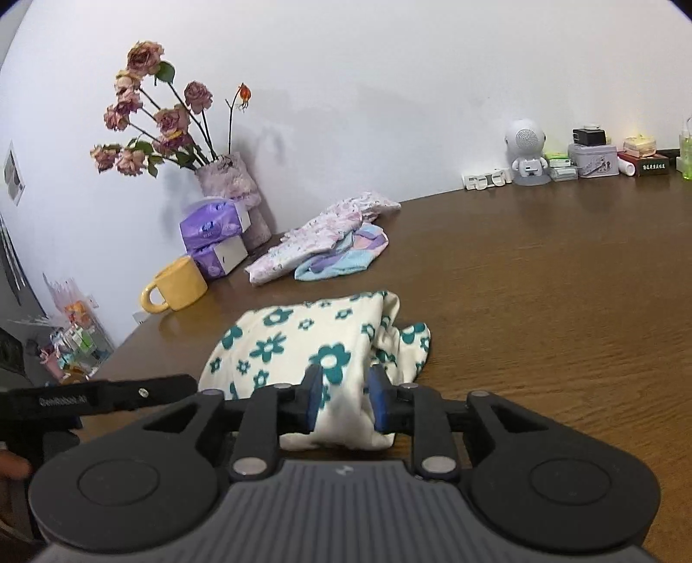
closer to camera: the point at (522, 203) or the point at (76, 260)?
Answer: The point at (522, 203).
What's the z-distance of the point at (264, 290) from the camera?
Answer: 52.0 centimeters.
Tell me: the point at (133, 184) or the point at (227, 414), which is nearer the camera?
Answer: The point at (227, 414).
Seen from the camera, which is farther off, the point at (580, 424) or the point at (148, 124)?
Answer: The point at (148, 124).
